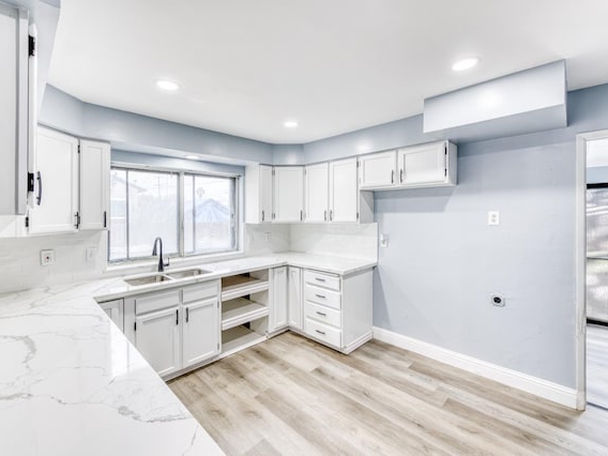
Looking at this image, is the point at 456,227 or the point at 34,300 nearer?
the point at 34,300

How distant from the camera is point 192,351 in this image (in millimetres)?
2695

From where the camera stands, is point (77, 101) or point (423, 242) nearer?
point (77, 101)

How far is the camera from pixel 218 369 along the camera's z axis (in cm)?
279

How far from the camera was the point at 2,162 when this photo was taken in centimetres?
89

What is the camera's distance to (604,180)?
404 centimetres

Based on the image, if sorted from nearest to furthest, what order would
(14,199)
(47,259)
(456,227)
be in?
(14,199)
(47,259)
(456,227)

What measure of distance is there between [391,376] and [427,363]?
48 cm

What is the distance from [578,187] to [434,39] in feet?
5.37

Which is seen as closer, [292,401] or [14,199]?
[14,199]

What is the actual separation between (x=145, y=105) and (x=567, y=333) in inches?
152

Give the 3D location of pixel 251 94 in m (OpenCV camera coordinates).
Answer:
(-0.41, -1.04, 2.32)

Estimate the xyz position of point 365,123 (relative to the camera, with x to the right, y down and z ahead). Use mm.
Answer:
(645, -1093, 3097)

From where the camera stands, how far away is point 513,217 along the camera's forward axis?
250 centimetres

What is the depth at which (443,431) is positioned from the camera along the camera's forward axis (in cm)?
200

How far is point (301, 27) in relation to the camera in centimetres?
150

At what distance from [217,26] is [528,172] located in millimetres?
2516

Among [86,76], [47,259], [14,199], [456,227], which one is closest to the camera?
[14,199]

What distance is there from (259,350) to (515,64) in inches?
127

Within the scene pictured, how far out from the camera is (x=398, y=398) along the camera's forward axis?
2.36 metres

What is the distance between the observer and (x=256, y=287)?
3326 millimetres

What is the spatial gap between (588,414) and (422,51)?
2793 mm

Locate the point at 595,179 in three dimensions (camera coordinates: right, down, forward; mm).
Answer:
(4073, -680, 4118)
